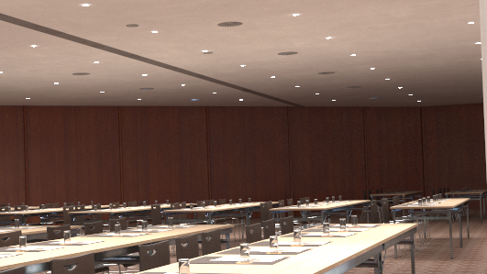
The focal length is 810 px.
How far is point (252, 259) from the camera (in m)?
5.08
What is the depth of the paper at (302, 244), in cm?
624.3
